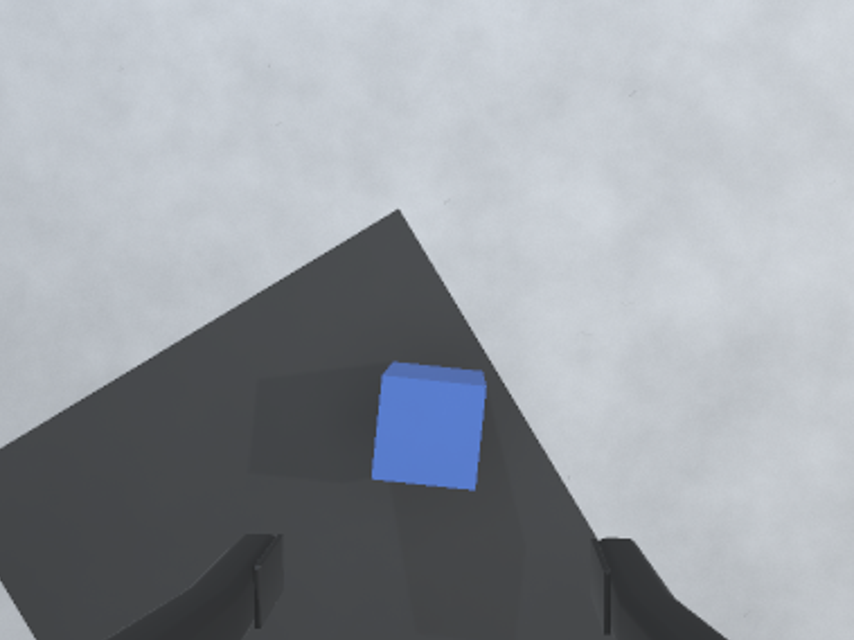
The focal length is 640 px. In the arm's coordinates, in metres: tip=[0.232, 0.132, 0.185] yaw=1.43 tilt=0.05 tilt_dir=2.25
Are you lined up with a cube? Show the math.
Cube: pixel (429, 427)
Where the gripper would land: (446, 437)
Offset right in the image: about -0.007 m
Offset up in the image: about 0.004 m
Image right, in the arm's axes = (cos(yaw), sin(yaw)) = (cos(1.43), sin(1.43)) = (0.140, 0.990)
Image up, in the arm's axes = (-sin(yaw), cos(yaw)) = (-0.990, 0.140)
Move = offset right * image right + offset up * image up = -0.007 * (0.140, 0.990) + 0.004 * (-0.990, 0.140) = (-0.005, -0.006) m
New position = tip + move = (0.232, 0.132) + (-0.005, -0.006) = (0.227, 0.126) m
Length of the move = sqrt((-0.005)^2 + (-0.006)^2) = 0.008 m
Lined up (within 0.02 m)? 0.008 < 0.02, so yes
